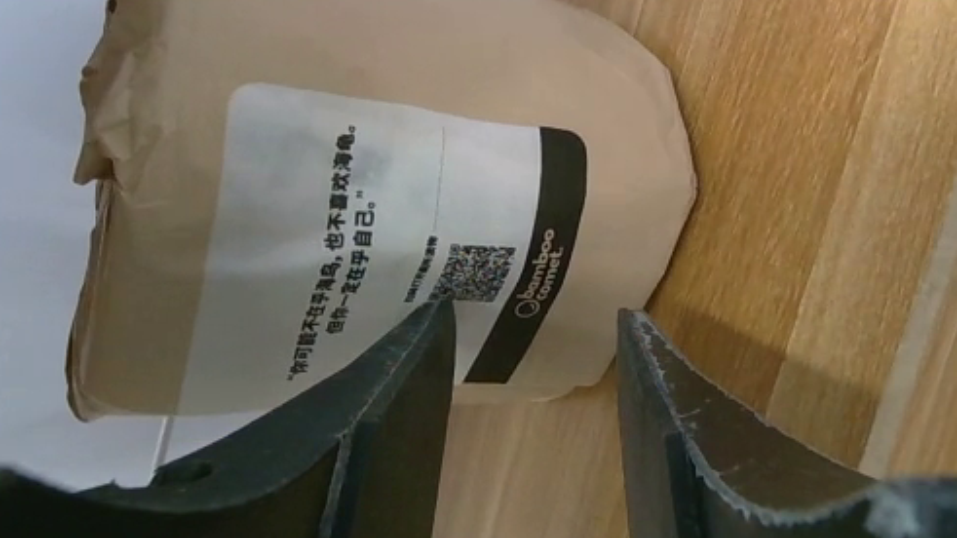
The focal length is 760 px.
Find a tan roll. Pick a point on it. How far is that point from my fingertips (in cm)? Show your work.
Where the fingertips would meet: at (533, 321), depth ≈ 14.8 cm
Tan roll: at (369, 151), depth ≈ 13.0 cm
Forward = object depth − fingertip depth = 13.0 − 14.8 = -1.8 cm
Right of the fingertips ≈ -2.7 cm
Down from the fingertips ≈ -3.2 cm
Straight-line distance = √(forward² + right² + down²) = √((-1.8)² + (-2.7)² + (-3.2)²) = 4.6 cm
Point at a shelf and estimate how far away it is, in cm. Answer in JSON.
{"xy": [856, 112], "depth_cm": 14.6}
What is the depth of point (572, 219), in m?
0.152
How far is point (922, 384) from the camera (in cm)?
36.6
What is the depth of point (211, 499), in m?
0.060
